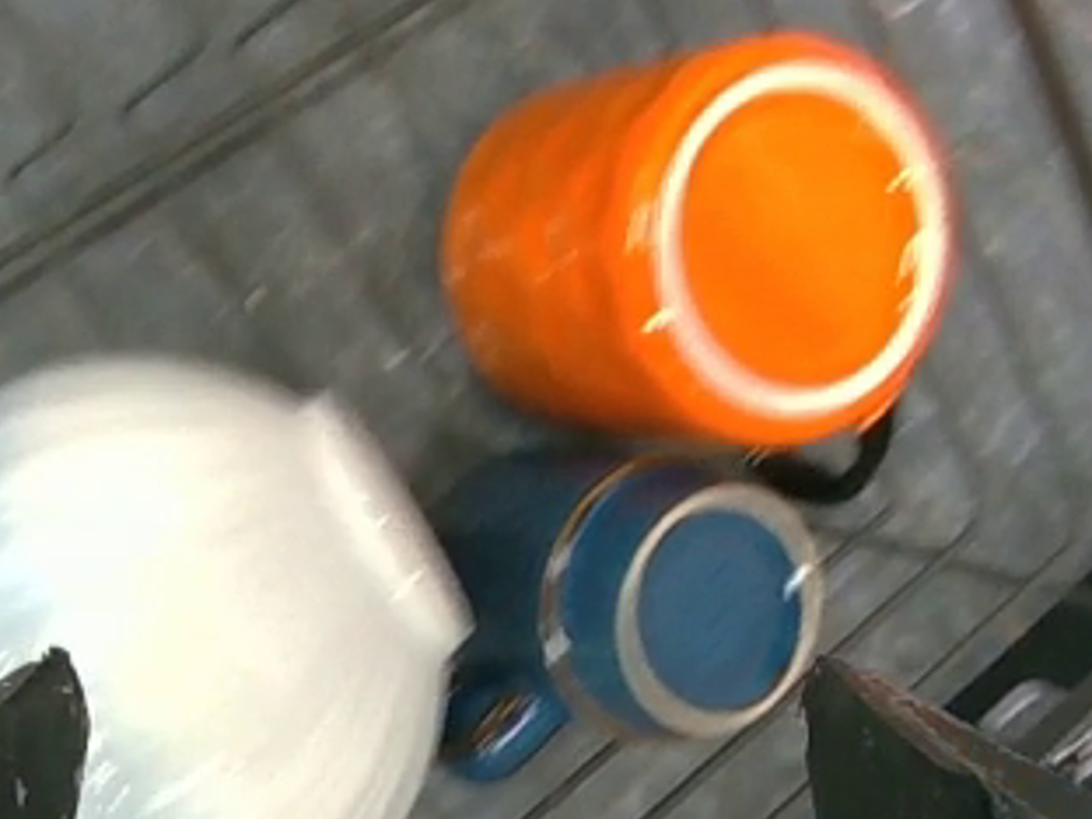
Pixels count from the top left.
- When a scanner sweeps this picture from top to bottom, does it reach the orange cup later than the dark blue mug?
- no
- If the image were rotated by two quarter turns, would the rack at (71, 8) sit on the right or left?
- right
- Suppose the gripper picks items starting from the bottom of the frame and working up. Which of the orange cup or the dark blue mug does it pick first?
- the dark blue mug
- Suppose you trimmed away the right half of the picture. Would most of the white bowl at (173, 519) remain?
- yes
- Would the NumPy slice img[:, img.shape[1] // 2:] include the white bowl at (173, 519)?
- no
